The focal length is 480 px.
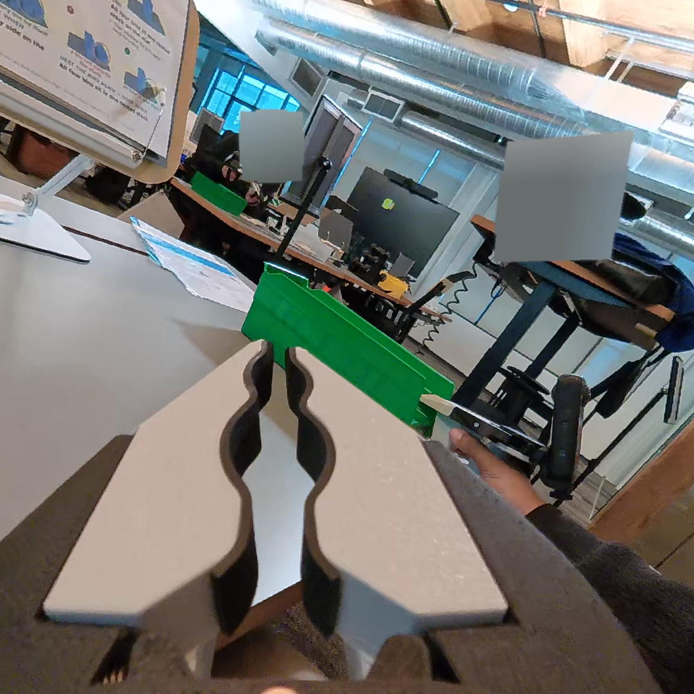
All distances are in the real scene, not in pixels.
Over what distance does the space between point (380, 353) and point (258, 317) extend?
0.18 meters

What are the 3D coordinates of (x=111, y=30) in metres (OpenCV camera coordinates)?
(-0.246, -0.321, 0.502)

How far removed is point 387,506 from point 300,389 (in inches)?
1.86

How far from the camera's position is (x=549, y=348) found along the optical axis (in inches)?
113.14

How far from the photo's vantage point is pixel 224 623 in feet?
0.22

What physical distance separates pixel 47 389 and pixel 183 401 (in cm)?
26.2

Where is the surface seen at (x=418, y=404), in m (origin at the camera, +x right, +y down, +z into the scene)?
(0.082, 0.075, 0.592)

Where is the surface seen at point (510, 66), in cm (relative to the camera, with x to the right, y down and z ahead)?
(148.1, -258.5, 506.1)

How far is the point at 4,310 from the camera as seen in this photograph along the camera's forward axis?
0.36 m

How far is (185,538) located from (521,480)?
51.7cm

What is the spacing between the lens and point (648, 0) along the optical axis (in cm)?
413.3

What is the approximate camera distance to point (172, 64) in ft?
1.88

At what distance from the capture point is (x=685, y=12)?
406.0cm

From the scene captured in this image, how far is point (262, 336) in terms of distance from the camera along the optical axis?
64.8 cm

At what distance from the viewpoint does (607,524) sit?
108.26 inches

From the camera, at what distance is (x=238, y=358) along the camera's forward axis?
0.12 meters
